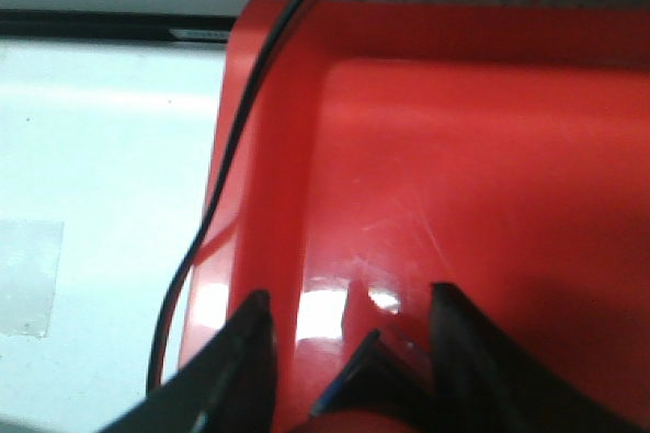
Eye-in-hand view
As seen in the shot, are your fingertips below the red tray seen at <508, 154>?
Yes.
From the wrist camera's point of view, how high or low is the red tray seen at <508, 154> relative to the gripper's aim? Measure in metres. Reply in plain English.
The TCP, moving up or down in the tool frame to center on the red tray seen at <508, 154>, needs to go 0.018 m up.
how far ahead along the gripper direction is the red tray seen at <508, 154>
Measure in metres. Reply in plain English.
The gripper's remaining advance to be level with the red tray seen at <508, 154> is 0.069 m.
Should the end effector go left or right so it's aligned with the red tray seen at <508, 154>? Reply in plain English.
The lateral correction needed for the red tray seen at <508, 154> is to the right.
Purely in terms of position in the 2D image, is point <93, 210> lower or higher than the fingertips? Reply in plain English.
In the 2D image, point <93, 210> appears higher than the fingertips.
